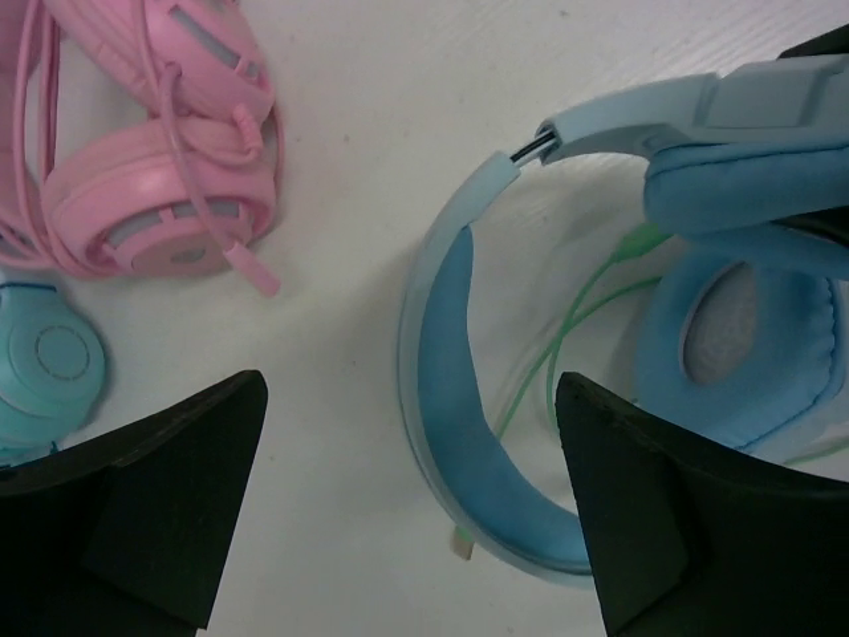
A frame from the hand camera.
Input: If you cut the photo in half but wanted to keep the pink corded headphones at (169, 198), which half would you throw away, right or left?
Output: right
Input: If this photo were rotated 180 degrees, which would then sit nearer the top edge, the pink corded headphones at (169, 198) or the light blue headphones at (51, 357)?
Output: the light blue headphones
